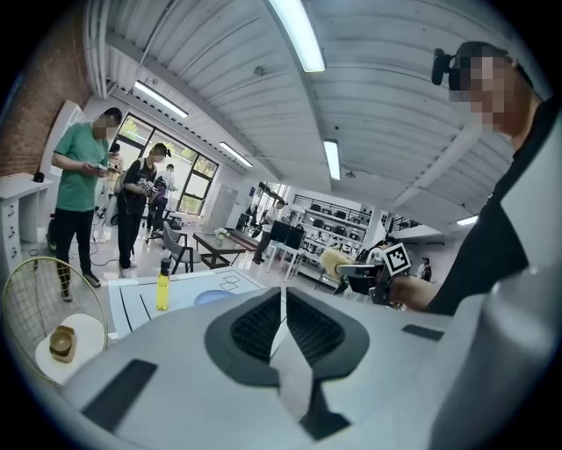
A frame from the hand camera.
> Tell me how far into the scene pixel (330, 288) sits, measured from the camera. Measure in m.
3.119
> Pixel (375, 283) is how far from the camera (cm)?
29.0
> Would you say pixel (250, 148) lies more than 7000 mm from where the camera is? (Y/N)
N
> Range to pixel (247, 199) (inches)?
211.1
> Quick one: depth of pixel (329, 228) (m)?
3.639
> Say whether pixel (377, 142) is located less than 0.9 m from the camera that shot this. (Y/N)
N
